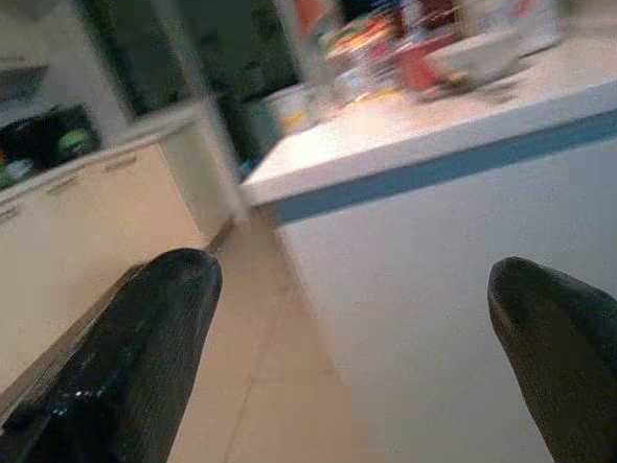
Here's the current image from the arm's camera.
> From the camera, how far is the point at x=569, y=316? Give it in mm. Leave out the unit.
71
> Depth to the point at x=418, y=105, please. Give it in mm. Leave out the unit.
684
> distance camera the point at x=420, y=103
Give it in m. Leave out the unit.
0.687
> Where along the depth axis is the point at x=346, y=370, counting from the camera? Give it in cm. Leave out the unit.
73.0
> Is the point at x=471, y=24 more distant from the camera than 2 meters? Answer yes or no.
no
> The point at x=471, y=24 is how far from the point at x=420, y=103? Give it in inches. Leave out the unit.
8.8
